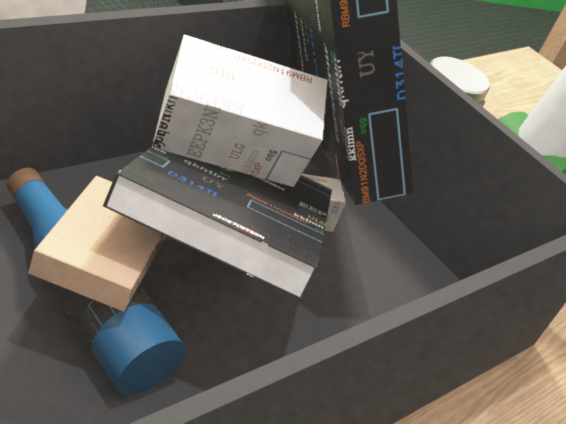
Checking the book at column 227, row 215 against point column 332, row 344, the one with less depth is point column 332, row 344.
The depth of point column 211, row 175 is 0.68 metres.
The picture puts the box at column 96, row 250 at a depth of 0.62 metres.
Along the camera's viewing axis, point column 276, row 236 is 0.61 metres out.
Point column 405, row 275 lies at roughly 0.85 metres from the camera.
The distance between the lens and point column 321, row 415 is 0.57 metres.
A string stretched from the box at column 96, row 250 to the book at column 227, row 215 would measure 0.10 metres.
